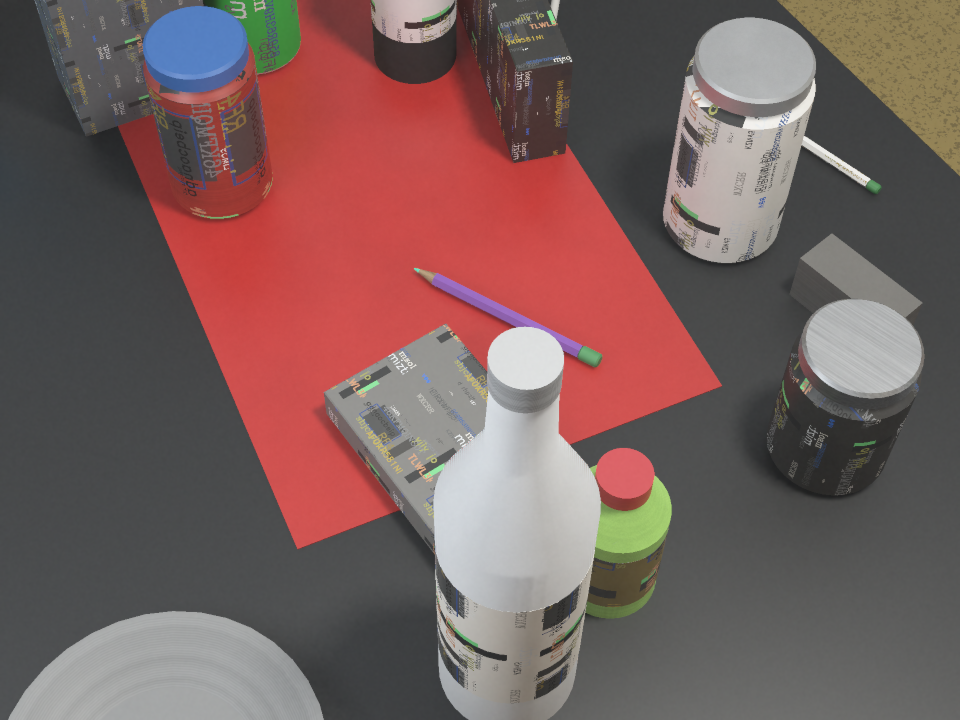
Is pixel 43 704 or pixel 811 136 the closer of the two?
pixel 43 704

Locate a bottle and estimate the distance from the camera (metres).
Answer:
[627,534], 0.793 metres

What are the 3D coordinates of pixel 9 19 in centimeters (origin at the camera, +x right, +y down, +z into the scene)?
(-34.9, -25.2, 113.2)

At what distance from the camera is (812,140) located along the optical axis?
1.07m

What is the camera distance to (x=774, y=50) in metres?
0.91

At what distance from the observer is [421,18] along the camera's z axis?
3.431 feet

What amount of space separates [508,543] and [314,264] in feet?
1.28

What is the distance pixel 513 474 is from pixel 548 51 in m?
0.43

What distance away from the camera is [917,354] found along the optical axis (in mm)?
835

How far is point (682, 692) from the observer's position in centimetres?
83.9

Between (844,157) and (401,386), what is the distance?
1.208ft

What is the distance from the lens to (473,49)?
1113mm

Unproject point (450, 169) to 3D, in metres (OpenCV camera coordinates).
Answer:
(-0.020, -0.131, 1.051)

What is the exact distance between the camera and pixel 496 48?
103.1 centimetres

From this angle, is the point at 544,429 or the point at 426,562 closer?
the point at 544,429

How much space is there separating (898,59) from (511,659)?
70.92 inches

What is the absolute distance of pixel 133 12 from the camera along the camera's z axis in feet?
3.28

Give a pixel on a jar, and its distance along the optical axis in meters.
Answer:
(738, 138), 0.904 meters

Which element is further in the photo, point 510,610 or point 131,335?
point 131,335
